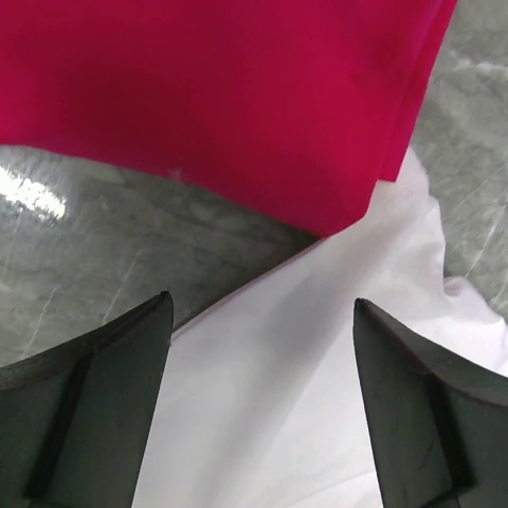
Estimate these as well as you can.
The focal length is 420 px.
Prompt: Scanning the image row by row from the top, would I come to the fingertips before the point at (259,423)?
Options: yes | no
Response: yes

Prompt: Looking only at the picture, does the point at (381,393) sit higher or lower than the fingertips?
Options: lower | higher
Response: lower

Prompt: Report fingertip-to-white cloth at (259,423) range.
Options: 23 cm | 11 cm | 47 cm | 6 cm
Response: 11 cm

